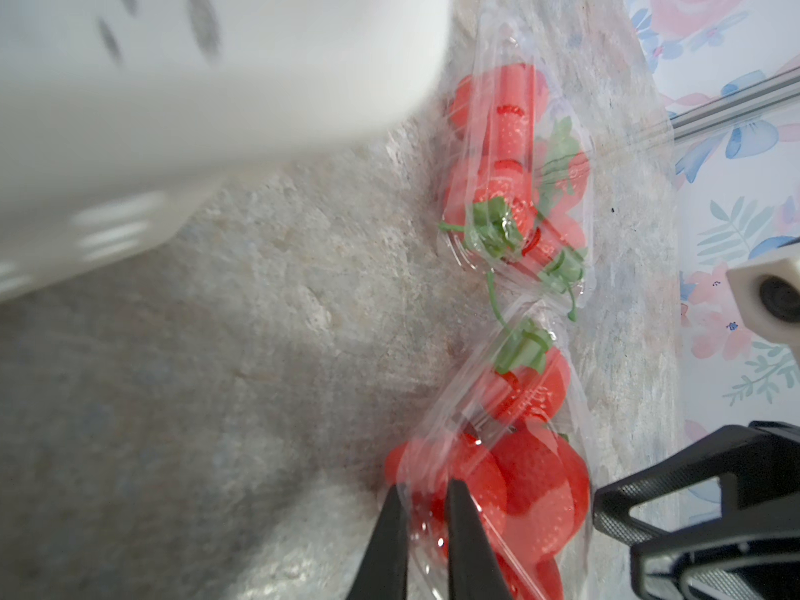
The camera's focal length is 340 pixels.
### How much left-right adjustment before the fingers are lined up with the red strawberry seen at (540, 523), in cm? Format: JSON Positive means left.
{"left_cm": -3.6}

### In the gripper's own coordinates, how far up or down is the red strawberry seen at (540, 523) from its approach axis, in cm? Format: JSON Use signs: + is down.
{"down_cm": 1.7}

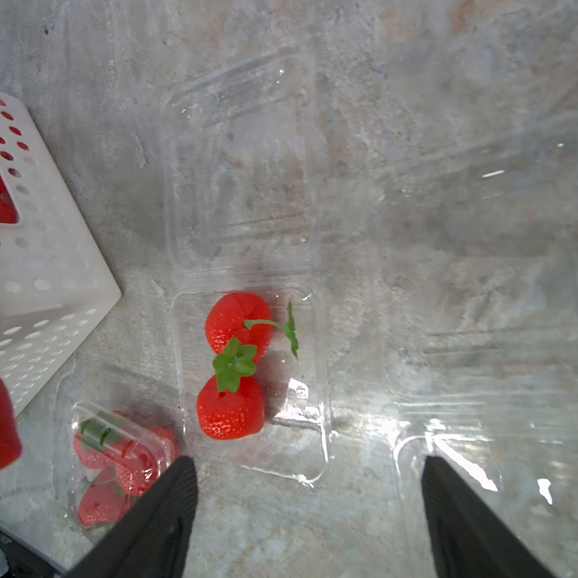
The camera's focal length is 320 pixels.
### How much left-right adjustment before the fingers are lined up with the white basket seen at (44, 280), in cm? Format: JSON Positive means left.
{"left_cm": 17.6}

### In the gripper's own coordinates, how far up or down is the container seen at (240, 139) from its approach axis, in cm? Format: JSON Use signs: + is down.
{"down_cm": -7.5}

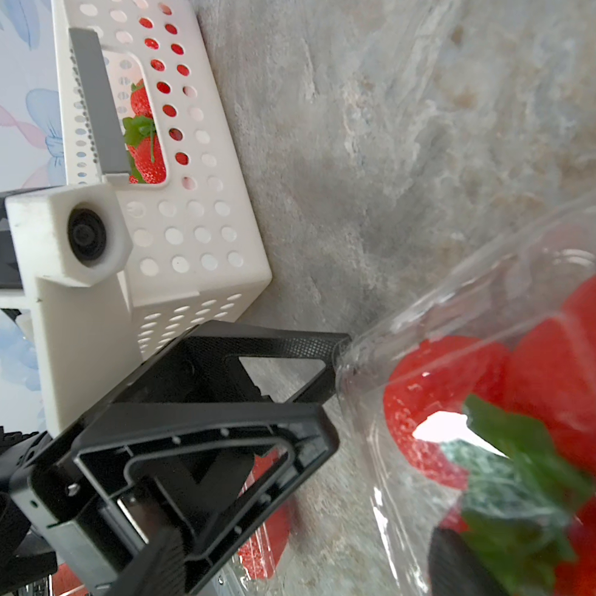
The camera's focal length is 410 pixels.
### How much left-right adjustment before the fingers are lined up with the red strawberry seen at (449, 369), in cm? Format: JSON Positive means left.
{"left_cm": -3.4}

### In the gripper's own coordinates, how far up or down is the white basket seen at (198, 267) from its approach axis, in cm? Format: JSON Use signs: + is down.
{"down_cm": -1.4}

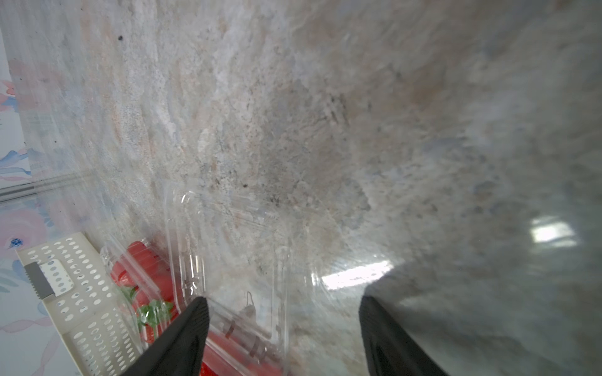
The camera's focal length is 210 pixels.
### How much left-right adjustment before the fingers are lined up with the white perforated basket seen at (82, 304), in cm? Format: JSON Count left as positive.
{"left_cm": 30.2}

